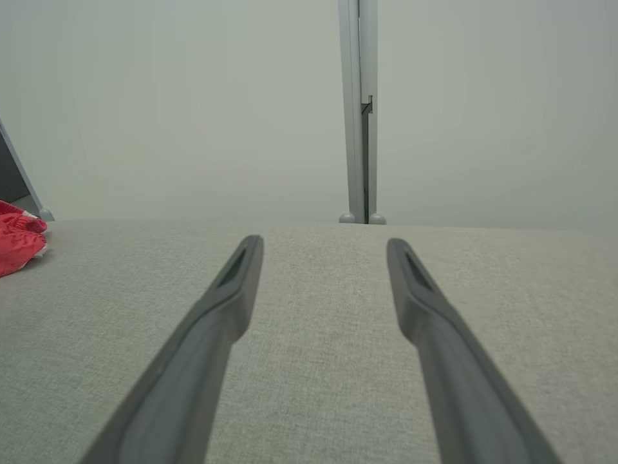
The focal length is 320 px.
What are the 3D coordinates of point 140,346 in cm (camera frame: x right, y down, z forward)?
(-14.1, 9.5, 26.8)

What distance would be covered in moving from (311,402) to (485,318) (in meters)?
0.157

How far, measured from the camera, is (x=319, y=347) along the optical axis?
244 mm

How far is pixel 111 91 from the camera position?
29.71 inches

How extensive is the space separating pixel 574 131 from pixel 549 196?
0.130 metres

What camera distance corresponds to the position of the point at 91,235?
499 millimetres

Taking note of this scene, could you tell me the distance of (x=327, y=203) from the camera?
0.739 meters

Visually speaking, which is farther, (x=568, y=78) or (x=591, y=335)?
(x=568, y=78)

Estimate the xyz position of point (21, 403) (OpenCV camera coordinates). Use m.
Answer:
(-0.213, 0.127, 0.234)

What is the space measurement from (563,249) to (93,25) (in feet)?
3.161

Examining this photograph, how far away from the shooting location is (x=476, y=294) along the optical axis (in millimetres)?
278

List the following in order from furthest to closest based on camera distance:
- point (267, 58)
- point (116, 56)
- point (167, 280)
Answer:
point (116, 56) → point (267, 58) → point (167, 280)

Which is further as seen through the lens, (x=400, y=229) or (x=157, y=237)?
(x=157, y=237)

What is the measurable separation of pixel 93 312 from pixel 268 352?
7.53 inches

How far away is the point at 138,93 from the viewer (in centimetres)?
73.8

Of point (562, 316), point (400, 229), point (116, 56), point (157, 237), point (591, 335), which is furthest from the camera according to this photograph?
point (116, 56)

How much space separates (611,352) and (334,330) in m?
0.207

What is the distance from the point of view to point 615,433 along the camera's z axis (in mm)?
164

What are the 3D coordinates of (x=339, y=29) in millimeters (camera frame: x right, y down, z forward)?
(56, -373, 567)

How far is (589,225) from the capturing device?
0.589m

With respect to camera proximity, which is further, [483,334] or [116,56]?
[116,56]

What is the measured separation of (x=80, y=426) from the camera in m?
0.214

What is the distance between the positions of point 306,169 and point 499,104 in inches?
15.89
